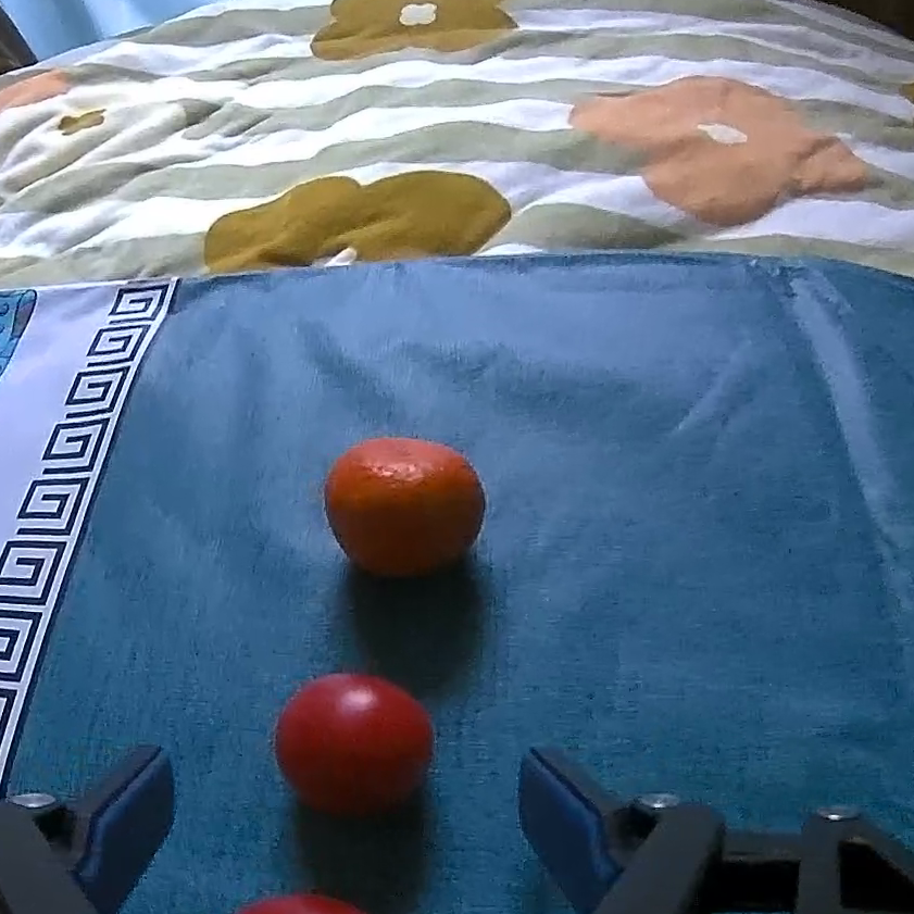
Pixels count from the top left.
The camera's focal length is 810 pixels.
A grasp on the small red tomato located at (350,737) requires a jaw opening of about 33 mm.
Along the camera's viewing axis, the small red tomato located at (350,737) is 161 mm out.
